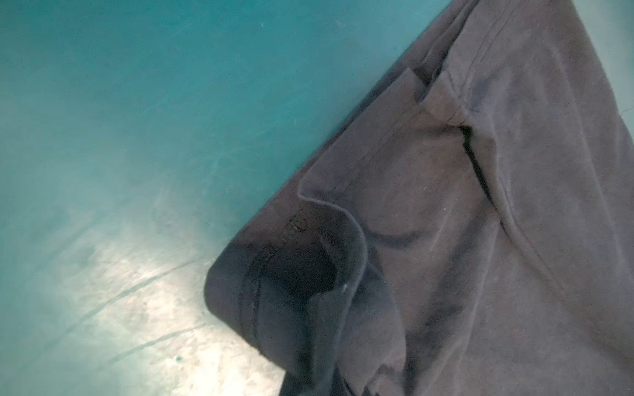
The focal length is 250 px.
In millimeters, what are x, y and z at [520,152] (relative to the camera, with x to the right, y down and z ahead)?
(132, -28, 166)

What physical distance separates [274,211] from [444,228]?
105 mm

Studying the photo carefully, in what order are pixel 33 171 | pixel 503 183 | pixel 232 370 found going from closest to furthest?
pixel 33 171
pixel 232 370
pixel 503 183

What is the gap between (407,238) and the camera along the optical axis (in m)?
0.149

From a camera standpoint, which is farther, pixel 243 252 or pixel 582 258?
pixel 582 258

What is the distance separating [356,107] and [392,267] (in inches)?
3.53

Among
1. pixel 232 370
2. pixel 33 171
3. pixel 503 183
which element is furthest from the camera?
pixel 503 183

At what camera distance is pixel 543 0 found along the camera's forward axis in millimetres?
174

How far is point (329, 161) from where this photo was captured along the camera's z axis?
138mm

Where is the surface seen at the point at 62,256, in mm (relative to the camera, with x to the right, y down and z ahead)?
(-117, 25, 107)

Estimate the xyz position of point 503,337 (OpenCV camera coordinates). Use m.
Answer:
(0.129, 0.091, 0.173)

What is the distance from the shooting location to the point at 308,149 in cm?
13.7

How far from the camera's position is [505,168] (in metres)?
0.163

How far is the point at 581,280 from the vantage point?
7.12 inches

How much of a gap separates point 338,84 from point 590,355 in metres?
0.271

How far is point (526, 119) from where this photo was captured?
16.8 cm

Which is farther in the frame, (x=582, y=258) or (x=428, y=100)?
(x=582, y=258)

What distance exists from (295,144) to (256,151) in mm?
21

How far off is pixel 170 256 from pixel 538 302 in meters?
0.245

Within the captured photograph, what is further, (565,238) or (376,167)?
(565,238)

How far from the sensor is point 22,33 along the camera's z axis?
0.329 feet

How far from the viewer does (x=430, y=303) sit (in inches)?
6.08

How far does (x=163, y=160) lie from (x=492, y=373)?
24.0 cm
